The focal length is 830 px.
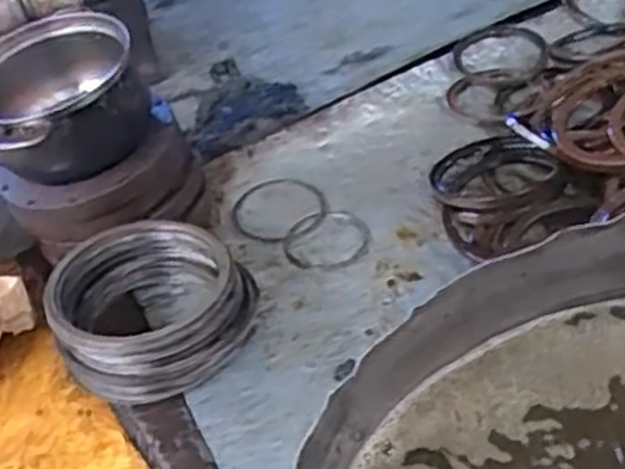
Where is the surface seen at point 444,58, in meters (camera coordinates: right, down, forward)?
(0.216, -0.288, 1.361)

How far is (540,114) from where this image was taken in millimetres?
1213

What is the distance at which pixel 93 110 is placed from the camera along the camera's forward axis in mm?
993

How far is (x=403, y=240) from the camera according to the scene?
111.2 cm

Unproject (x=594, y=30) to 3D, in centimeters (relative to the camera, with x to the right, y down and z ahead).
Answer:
(48.8, -35.3, 143.5)

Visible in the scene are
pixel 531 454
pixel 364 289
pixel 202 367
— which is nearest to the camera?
pixel 531 454

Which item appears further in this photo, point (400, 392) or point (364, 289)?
point (364, 289)

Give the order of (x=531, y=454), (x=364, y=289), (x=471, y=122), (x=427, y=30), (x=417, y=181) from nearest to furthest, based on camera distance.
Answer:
(x=531, y=454) < (x=364, y=289) < (x=417, y=181) < (x=471, y=122) < (x=427, y=30)

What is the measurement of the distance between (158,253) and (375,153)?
0.37 meters

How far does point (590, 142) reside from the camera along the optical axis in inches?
42.09

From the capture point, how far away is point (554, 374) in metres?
0.58

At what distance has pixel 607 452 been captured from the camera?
53.2cm

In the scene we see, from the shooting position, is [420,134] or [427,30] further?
[427,30]

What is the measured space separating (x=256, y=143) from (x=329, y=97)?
8.50 inches

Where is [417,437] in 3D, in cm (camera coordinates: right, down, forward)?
(7.1, 13.6, 55.7)

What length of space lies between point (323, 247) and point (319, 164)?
0.17 meters

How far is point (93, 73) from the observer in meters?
1.17

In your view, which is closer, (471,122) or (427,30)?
(471,122)

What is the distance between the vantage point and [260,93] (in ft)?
4.45

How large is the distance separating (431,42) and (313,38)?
25.6 cm

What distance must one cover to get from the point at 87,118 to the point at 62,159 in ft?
0.25

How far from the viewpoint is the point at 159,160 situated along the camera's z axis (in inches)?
41.73

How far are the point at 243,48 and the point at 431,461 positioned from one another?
48.10 inches
